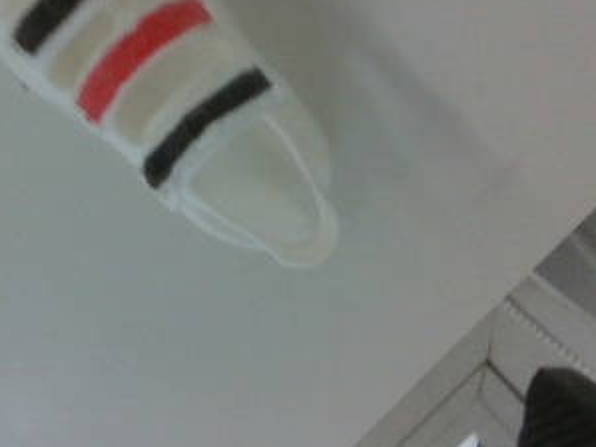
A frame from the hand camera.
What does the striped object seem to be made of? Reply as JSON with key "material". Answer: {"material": "plastic or rubber"}
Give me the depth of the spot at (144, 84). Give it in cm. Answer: 21.7
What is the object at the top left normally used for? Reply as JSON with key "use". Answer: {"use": "wearing on a foot"}
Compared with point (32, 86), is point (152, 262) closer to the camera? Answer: no
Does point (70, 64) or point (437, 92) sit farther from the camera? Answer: point (437, 92)
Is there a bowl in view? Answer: No, there is no bowl in view.
